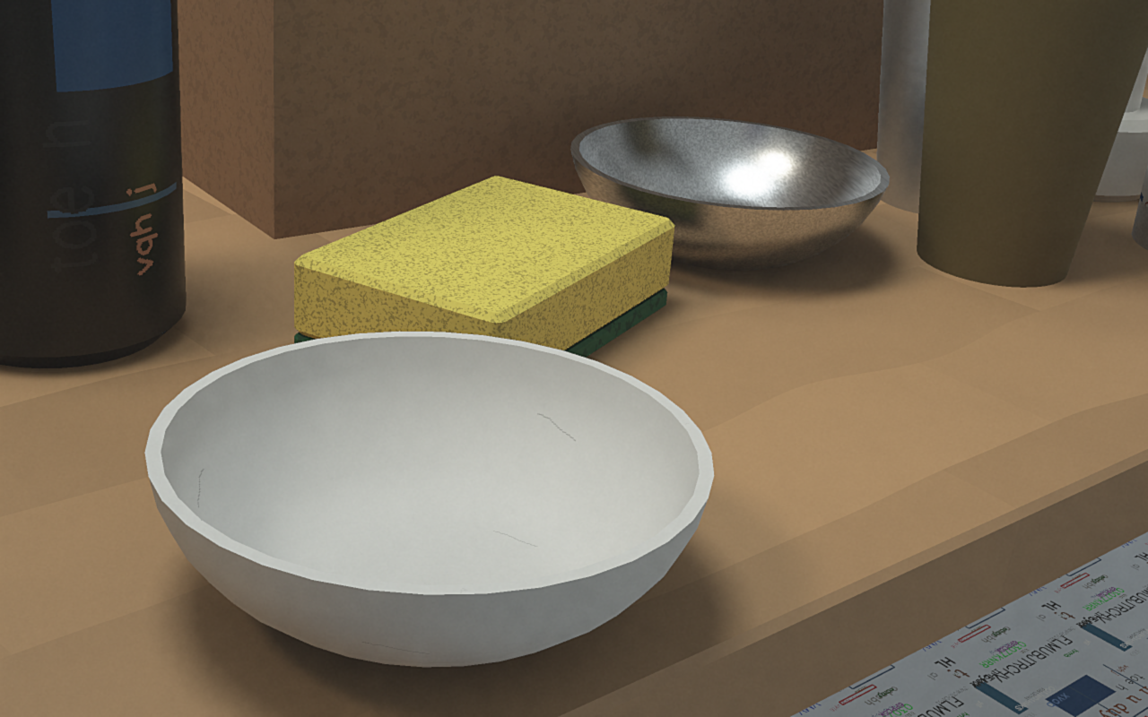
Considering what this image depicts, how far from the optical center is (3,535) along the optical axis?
329 mm

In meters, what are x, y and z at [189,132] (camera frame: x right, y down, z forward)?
(-0.141, -0.083, 0.554)

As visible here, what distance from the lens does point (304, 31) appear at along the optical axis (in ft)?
1.608

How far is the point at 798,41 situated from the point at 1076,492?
0.290 metres

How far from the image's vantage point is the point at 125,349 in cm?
41.0

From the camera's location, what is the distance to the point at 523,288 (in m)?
0.407

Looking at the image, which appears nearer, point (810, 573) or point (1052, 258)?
point (810, 573)

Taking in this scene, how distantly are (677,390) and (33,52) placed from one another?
0.190 metres

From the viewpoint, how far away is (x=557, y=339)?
0.419 m

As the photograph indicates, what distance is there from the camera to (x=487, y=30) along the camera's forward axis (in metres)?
0.532

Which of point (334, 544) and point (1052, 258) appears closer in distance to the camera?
point (334, 544)

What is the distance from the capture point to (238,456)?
332mm

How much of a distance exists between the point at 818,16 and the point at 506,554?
368mm

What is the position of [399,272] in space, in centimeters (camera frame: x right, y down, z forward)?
(-4.7, -2.4, 41.1)

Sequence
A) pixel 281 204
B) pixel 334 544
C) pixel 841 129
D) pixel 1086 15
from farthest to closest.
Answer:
pixel 841 129
pixel 281 204
pixel 1086 15
pixel 334 544

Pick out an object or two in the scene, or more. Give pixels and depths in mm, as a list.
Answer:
- sponge (492, 270): 418 mm

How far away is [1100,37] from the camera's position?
48.1cm
